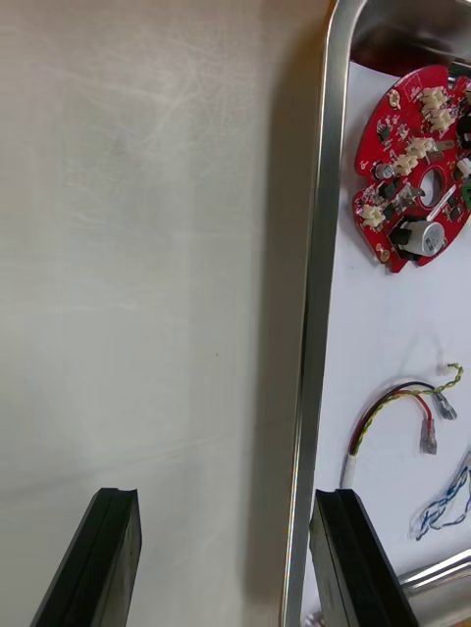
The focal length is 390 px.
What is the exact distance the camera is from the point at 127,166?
145mm

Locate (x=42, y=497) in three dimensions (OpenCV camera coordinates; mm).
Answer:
(-76, 76, 158)

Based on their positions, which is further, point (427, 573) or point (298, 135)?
point (427, 573)

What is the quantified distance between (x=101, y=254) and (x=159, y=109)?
0.194ft

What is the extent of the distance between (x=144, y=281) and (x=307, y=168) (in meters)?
0.089

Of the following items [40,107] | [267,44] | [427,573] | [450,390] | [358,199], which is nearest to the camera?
[40,107]

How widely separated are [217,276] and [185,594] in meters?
0.163

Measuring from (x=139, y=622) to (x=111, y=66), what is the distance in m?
0.246

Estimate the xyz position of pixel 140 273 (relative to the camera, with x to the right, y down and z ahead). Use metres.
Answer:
(-0.034, -0.016, 0.155)

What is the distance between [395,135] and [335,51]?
0.184 ft

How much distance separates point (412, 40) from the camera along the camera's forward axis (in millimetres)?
166

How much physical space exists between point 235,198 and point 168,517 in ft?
0.494

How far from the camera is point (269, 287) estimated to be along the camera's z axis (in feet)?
0.587

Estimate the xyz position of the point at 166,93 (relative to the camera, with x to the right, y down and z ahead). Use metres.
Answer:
(-0.023, -0.084, 0.146)

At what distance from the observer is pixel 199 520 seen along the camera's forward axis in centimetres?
19.0

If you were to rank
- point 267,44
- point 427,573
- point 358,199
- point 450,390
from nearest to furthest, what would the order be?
1. point 267,44
2. point 358,199
3. point 450,390
4. point 427,573

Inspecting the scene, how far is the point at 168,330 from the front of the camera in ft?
0.539

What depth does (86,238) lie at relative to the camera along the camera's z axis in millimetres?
145

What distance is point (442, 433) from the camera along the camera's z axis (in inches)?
9.70

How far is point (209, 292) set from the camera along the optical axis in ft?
0.554

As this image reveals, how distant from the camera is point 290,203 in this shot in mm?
175

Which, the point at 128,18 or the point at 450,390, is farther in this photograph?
the point at 450,390

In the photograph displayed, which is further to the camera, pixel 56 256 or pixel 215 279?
pixel 215 279
